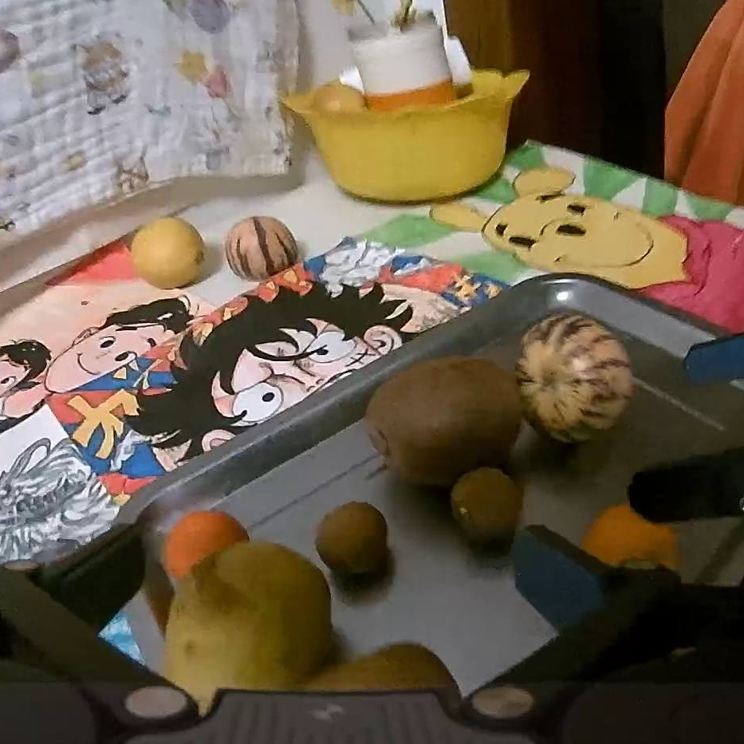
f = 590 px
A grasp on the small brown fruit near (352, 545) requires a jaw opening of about 26 millimeters.
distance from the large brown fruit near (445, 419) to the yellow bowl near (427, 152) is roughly 302 millimeters
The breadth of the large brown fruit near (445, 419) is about 62 millimeters.
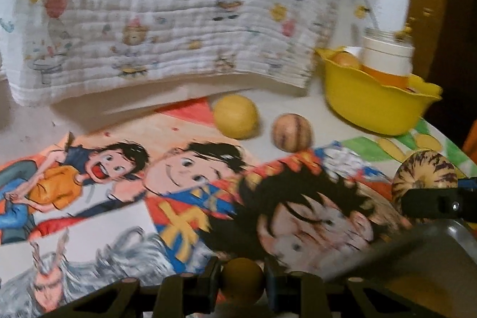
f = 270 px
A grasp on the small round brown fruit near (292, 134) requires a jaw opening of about 50 millimeters.
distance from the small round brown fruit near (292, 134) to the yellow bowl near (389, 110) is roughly 163 millimeters
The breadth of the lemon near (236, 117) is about 55 millimeters.
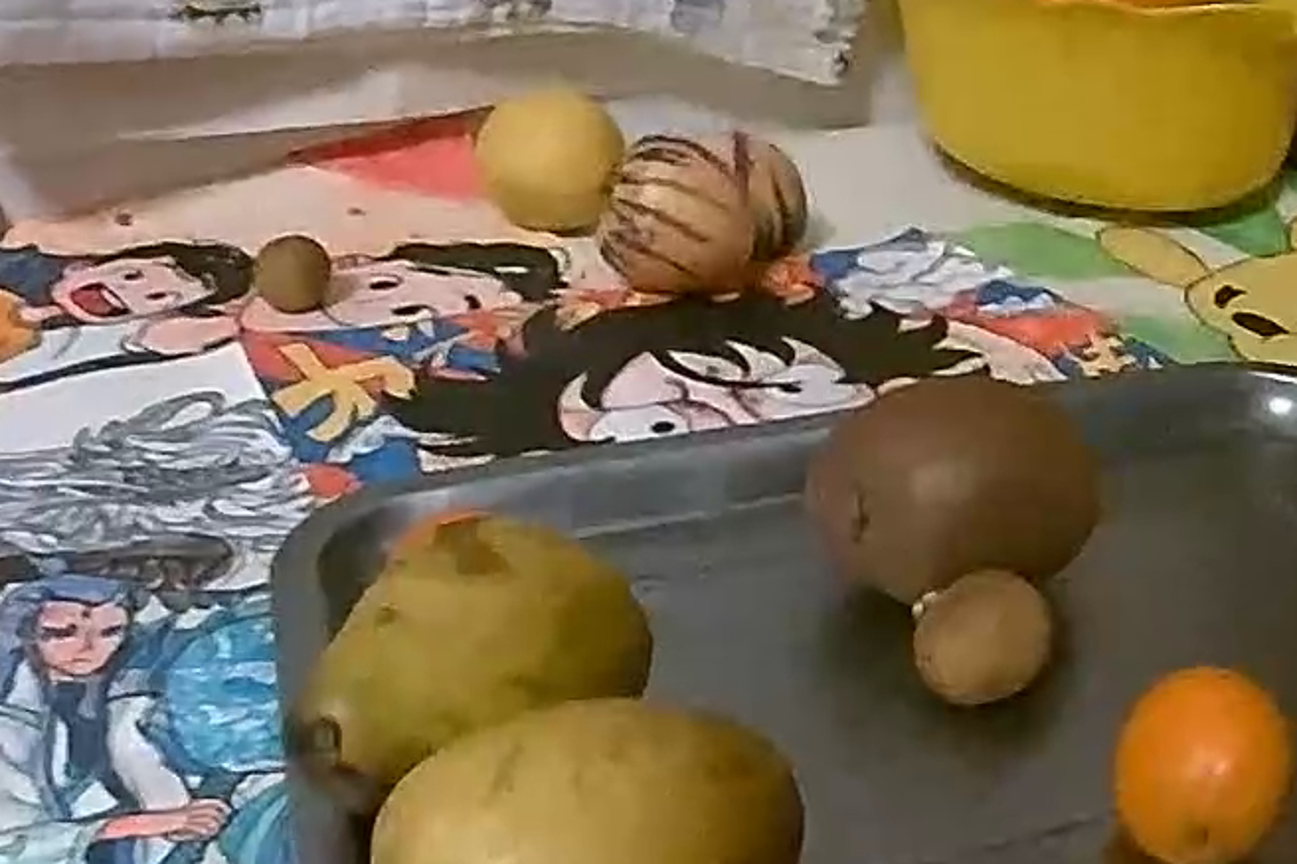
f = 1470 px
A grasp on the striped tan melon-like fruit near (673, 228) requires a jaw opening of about 51 millimeters.
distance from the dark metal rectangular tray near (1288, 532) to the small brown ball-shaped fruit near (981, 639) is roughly 120 millimeters
